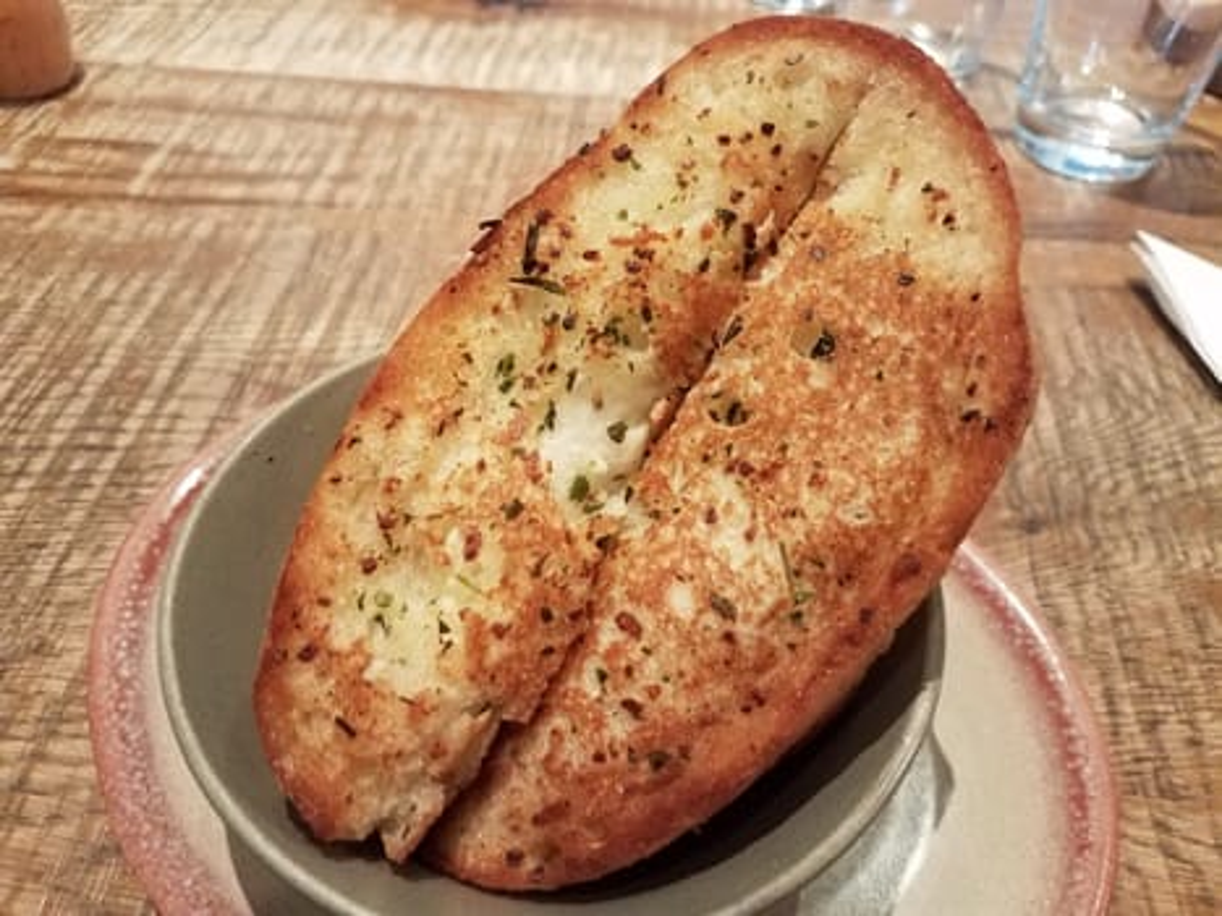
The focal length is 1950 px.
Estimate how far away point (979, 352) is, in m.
0.306
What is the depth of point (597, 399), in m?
0.317
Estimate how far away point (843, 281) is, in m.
0.316
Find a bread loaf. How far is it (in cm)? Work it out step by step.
Position in the image: (655, 467)
Endpoints: (365, 836), (953, 90)
Size in the image = √((953 - 365)² + (836 - 90)²) = 950 px
Actual size ≈ 15.0 cm
Distance from the camera = focal length × actual size / size in the image = 1950 × 15.0 / 950 = 30.8 cm
